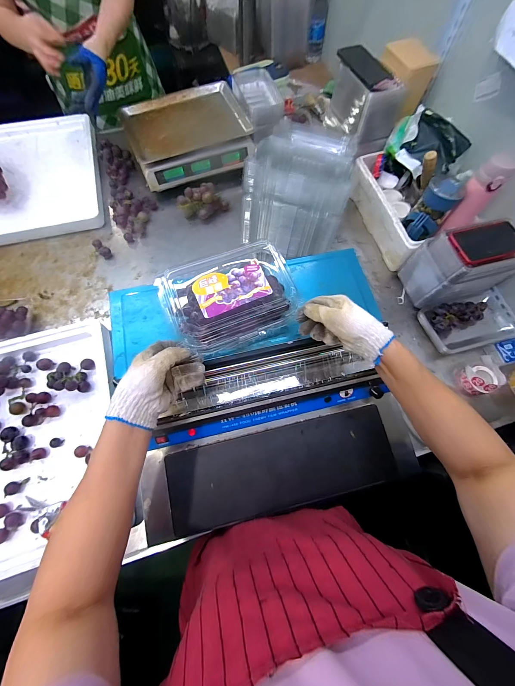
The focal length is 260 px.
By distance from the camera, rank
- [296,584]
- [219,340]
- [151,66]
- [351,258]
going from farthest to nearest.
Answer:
[151,66]
[351,258]
[219,340]
[296,584]

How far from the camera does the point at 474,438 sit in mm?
311

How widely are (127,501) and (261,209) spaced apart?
0.561 metres

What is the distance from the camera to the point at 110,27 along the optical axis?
692mm

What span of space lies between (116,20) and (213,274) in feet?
2.943

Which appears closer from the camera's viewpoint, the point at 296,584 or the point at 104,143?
the point at 296,584

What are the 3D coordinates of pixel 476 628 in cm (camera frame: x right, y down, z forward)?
(15.1, 19.7, 18.1)

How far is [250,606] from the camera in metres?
0.224

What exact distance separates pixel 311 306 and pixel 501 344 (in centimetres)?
58.5

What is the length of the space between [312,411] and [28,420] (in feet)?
1.941

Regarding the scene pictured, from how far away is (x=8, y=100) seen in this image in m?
1.460

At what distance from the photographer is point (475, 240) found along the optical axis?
25.02 inches

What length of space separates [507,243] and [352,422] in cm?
54.7

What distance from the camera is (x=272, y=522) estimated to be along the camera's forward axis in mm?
379

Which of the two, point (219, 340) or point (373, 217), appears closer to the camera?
point (219, 340)

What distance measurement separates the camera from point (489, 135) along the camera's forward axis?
2.067 ft

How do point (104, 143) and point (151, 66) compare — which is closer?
point (104, 143)

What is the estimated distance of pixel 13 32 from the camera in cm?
73.5

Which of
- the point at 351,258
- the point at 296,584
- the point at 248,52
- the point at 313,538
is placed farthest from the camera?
the point at 248,52

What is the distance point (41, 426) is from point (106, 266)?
0.422 m

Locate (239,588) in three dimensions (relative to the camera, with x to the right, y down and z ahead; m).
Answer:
(-0.017, 0.230, 0.246)

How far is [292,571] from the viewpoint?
10.11 inches

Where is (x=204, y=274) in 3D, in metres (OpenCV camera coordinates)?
(-0.079, -0.102, 0.391)
